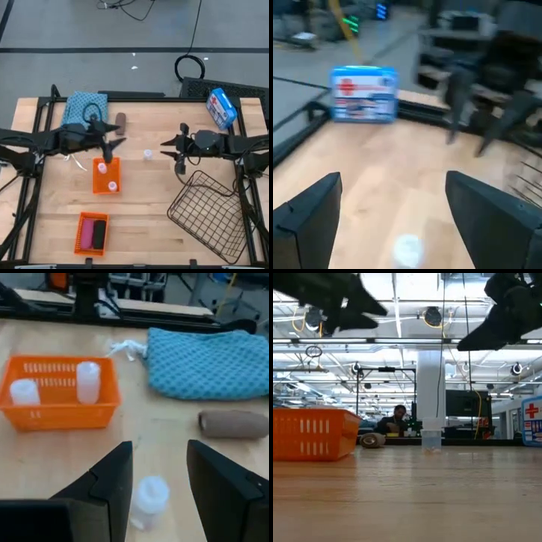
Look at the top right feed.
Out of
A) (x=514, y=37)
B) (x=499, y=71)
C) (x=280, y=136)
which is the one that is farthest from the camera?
(x=280, y=136)

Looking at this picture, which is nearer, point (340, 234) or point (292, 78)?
point (340, 234)

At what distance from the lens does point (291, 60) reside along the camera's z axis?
362.9 centimetres

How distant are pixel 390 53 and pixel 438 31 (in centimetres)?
337.0

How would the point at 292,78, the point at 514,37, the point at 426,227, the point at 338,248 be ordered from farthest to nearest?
the point at 292,78 → the point at 426,227 → the point at 338,248 → the point at 514,37

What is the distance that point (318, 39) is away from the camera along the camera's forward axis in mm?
4531

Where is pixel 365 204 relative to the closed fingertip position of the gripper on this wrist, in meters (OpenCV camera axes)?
(-0.066, 0.099, 0.294)

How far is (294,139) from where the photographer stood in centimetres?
50.6

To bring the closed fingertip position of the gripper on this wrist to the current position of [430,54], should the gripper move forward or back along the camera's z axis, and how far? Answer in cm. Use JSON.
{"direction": "forward", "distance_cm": 17.8}

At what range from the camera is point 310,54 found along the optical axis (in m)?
3.913

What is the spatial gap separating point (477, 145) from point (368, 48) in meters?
4.049

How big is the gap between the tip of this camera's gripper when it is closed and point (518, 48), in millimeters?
210

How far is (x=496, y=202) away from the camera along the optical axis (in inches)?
3.05

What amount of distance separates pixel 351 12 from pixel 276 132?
13.027 ft

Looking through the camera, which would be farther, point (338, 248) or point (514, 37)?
point (338, 248)

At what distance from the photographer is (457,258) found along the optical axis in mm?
347

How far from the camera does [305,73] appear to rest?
3.201 metres

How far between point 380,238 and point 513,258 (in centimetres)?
31.8

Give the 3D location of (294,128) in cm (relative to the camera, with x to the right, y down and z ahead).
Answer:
(-103.1, -5.2, 207.8)

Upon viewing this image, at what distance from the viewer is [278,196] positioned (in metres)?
0.390

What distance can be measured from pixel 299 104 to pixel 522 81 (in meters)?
2.546

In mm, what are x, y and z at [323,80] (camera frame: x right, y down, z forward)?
(-1113, -718, 3076)

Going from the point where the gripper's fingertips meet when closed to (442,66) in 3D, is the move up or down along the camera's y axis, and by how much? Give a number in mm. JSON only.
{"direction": "up", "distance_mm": 99}

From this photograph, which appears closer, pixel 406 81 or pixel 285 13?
pixel 406 81

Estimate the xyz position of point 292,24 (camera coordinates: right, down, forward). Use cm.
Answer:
(-227.2, -219.4, 451.3)

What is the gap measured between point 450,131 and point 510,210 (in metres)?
0.193

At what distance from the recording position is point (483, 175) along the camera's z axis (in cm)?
49.7
